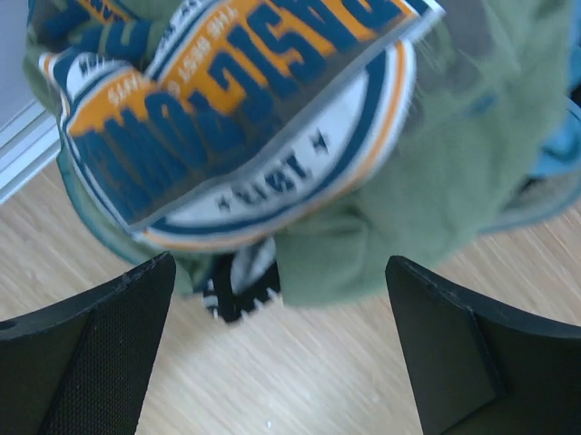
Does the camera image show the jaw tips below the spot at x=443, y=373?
No.
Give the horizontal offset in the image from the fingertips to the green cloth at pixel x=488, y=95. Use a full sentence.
The left-right offset of the green cloth at pixel x=488, y=95 with respect to the end effector is 9.1 cm to the right.
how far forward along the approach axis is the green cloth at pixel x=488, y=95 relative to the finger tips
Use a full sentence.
For the fingertips to be even with the green cloth at pixel x=488, y=95, the arm must advance 6.0 cm.
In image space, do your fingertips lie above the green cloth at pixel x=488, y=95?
No.
